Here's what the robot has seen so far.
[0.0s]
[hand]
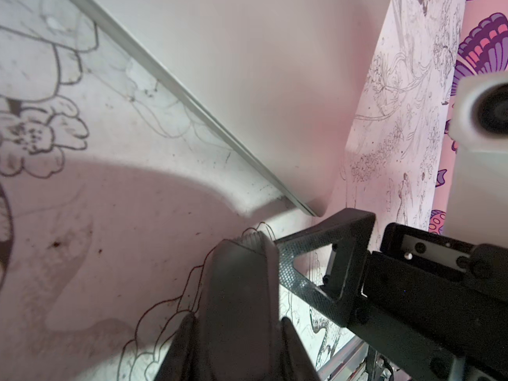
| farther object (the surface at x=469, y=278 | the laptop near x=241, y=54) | the surface at x=469, y=278 |
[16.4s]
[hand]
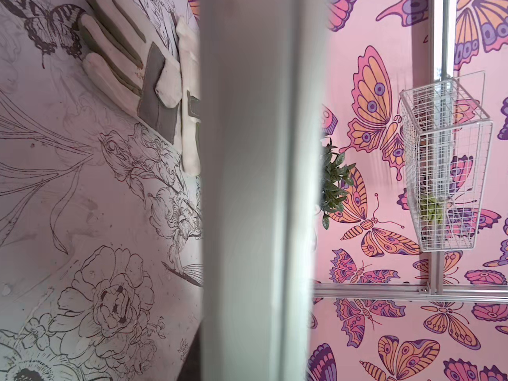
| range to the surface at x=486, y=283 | 83.2 cm |
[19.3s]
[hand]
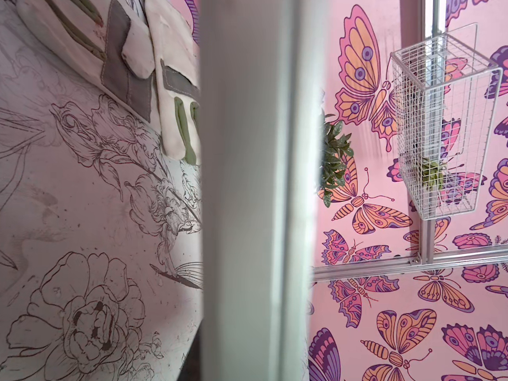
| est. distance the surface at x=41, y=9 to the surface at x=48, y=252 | 16.4 cm |
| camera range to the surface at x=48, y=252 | 16.6 cm |
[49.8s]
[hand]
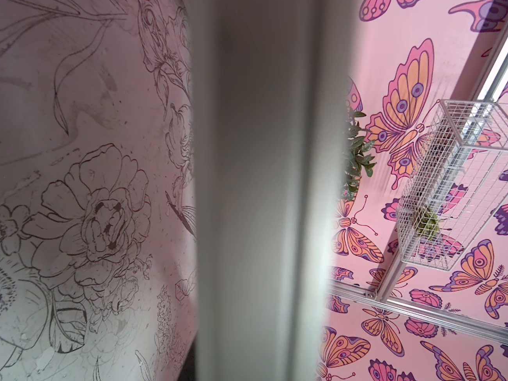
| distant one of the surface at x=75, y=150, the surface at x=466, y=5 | the surface at x=466, y=5 |
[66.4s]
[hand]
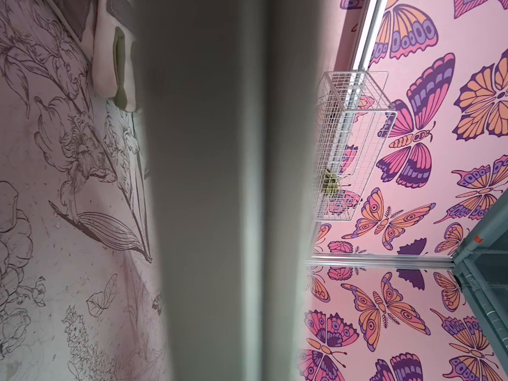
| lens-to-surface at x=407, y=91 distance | 59.1 cm |
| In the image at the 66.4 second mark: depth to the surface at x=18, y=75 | 18.2 cm |
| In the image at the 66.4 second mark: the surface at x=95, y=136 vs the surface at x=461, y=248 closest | the surface at x=95, y=136 |
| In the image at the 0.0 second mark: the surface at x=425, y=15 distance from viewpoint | 32.8 cm |
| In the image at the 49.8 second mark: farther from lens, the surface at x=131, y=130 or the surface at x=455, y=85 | the surface at x=455, y=85 |
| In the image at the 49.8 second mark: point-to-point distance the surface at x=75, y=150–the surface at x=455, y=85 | 59.7 cm |
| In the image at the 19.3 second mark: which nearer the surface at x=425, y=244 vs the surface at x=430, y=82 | the surface at x=430, y=82 |
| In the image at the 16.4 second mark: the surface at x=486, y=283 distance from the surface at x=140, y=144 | 102.4 cm |
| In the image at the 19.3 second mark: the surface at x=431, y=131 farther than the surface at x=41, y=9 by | 38.6 cm |
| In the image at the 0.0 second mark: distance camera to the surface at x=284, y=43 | 12.3 cm |
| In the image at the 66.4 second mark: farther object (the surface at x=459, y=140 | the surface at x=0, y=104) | the surface at x=459, y=140 |
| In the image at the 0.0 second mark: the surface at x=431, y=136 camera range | 48.7 cm |
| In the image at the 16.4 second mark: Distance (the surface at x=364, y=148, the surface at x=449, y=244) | 37.3 cm |
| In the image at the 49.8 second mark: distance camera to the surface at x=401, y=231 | 64.5 cm |
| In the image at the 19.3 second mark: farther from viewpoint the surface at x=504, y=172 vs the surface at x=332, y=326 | the surface at x=332, y=326 |
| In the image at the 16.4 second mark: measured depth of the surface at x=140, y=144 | 30.3 cm |
